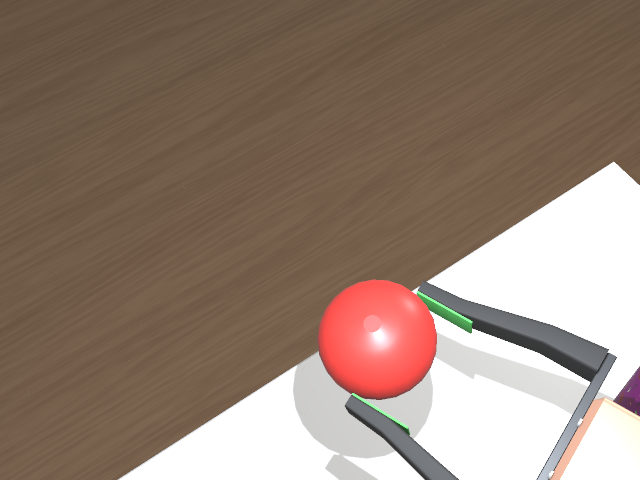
Less than 3 metres between the lens and the spot at pixel (272, 255)? Answer in JSON.
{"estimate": true}
the spot at pixel (110, 377) or the spot at pixel (323, 147) nearer to camera
Answer in JSON.
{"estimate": "spot at pixel (110, 377)"}
Looking at this photo, is the spot at pixel (222, 460) or the spot at pixel (507, 328) farther from where the picture was taken? Answer in JSON.
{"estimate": "spot at pixel (222, 460)"}
From where this photo was taken, how far away is the spot at pixel (157, 429) (metres)? Answer in JSON.
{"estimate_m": 1.62}
Give the 3D distance separating the spot at pixel (323, 147) and the spot at pixel (157, 429). (Unit: metres) Answer in JSON.
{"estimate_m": 0.70}
camera to the spot at pixel (330, 362) distance pls
(Unit: metres) Answer in JSON.
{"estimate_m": 0.53}
